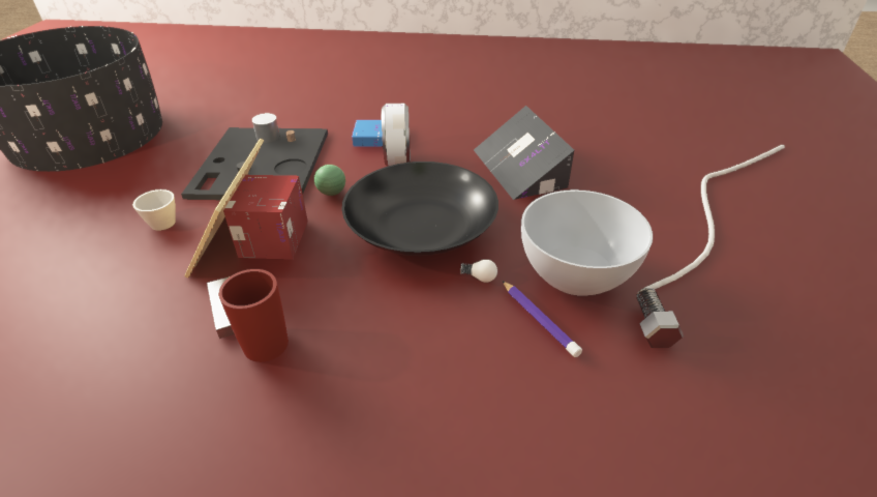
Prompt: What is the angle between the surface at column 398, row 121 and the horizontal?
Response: ~36°

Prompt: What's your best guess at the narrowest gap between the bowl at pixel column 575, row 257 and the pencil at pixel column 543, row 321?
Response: ~26 millimeters

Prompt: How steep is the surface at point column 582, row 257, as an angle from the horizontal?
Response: ~0°

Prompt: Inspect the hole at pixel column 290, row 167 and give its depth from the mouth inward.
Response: ~4 millimeters

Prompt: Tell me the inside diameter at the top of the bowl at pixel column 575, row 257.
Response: ~124 millimeters

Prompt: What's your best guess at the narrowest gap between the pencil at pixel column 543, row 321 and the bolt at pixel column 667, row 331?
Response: ~59 millimeters

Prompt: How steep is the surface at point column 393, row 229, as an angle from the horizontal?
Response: ~0°

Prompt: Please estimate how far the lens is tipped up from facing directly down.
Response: ~50°

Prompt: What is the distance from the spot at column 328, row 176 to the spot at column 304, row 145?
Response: ~140 millimeters

